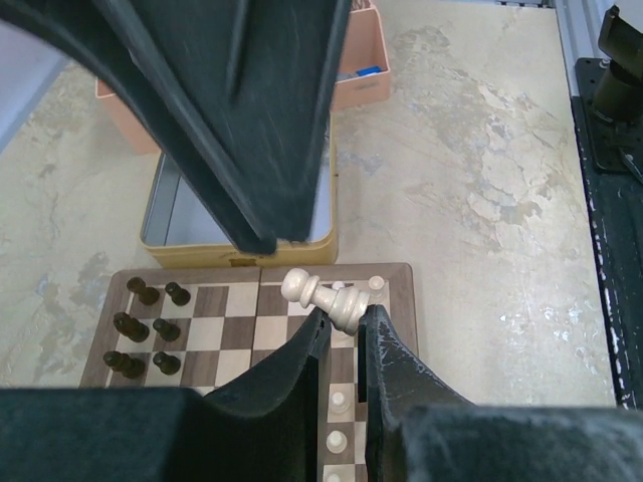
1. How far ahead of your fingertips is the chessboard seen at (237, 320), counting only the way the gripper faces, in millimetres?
130 millimetres
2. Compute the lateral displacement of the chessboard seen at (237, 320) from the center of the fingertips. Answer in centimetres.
left by 11.7 centimetres
